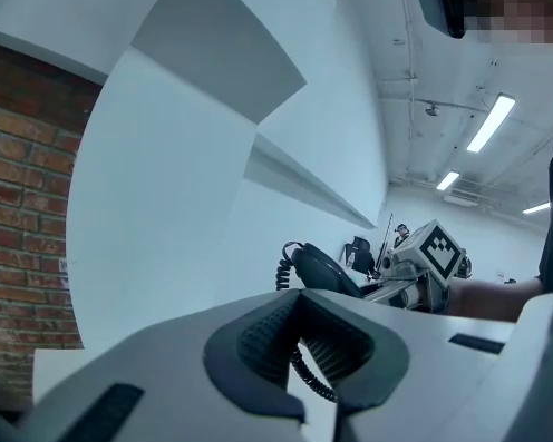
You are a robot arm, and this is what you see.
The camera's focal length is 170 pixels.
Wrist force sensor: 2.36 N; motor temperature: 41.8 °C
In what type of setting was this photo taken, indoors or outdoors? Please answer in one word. Indoors
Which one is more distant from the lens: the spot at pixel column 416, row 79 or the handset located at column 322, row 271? the spot at pixel column 416, row 79
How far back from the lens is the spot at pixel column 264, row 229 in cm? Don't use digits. seventy-seven centimetres
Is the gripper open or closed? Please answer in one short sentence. The gripper appears to be open.
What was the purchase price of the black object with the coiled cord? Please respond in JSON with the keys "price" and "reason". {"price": null, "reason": "The price cannot be determined from the photo."}
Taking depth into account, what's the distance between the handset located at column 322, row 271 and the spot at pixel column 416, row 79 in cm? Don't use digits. two hundred eleven centimetres
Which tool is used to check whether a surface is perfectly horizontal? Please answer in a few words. A spirit level.
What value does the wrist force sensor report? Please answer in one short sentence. The wrist force sensor reports 2.36 N.
